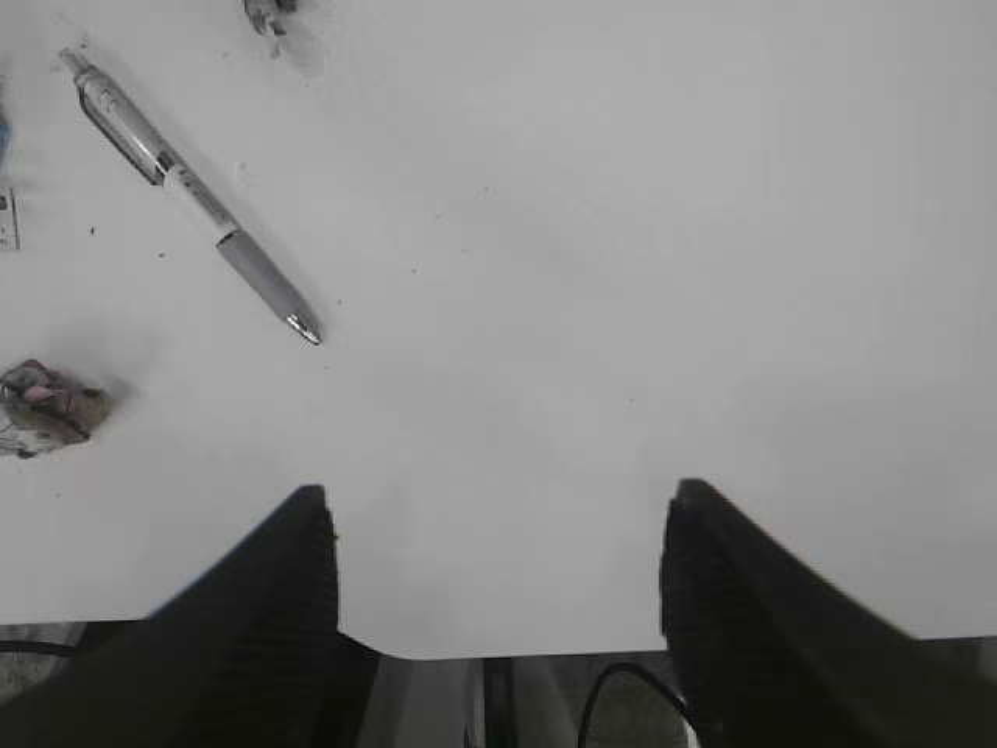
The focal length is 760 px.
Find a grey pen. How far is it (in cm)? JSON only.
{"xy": [105, 102], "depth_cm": 30.0}
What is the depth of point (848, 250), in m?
0.315
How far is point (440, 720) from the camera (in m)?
0.809
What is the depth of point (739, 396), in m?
0.324
